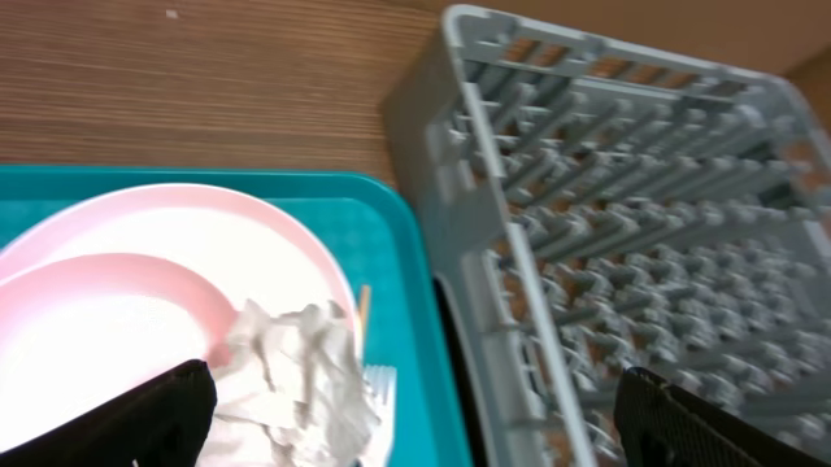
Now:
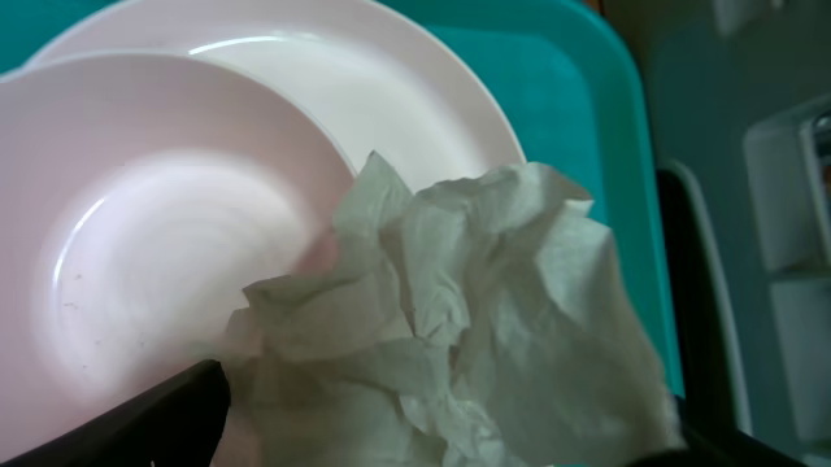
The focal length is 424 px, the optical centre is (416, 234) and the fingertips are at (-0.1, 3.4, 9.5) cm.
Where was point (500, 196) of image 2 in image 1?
[312, 317]
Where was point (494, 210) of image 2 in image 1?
[310, 324]
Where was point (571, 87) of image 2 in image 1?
[377, 226]
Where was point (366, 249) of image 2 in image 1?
[245, 351]
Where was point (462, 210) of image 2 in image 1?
[293, 329]
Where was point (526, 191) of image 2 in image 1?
[323, 313]
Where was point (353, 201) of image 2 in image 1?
[237, 326]
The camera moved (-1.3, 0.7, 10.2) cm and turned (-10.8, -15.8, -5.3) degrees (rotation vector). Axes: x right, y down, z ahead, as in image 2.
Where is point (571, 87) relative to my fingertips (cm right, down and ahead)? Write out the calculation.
In image 1: (377, 226)
Lens distortion: small
Without the rotation = (377, 226) rotated by (10.8, 15.8, 5.3) degrees = (500, 146)
Shift in x = 500 - 571 = -71 px
Pixels from centre = 500 - 416 = 84 px
Depth = (focal length * move right - pixels from centre * move ahead) / shift = (424 * (-1.3) - 84 * 10.2) / (-71) = (-551.2 - 856.8) / (-71) = -1408 / (-71) = 19.8 cm
Right of the camera: about 7.4 cm
Down from the camera: about -7.0 cm
From the fingertips = (right, down, depth) - fingertips = (7.4, -7.0, 19.8) - (-0.1, 3.4, 9.5) = (7.5, -10.4, 10.3) cm
If I closed now, would that point be between the fingertips? no
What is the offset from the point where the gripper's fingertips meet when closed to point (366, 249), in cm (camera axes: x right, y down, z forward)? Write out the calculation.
In image 1: (245, 351)
Lens distortion: small
Without the rotation = (245, 351) rotated by (10.8, 15.8, 5.3) degrees = (368, 254)
Shift in y = 254 - 249 = 5 px, too small to triangulate
Depth: about 8.4 cm
Right of the camera = (x - centre x) * depth / focal length = (366 - 416) * 8.4 / 424 = -1.0 cm
Down from the camera = (y - centre y) * depth / focal length = (249 - 234) * 8.4 / 424 = 0.3 cm
From the fingertips = (right, down, depth) - fingertips = (-1.0, 0.3, 8.4) - (-0.1, 3.4, 9.5) = (-0.9, -3.1, -1.1) cm
If I closed now, would that point be between the fingertips? no
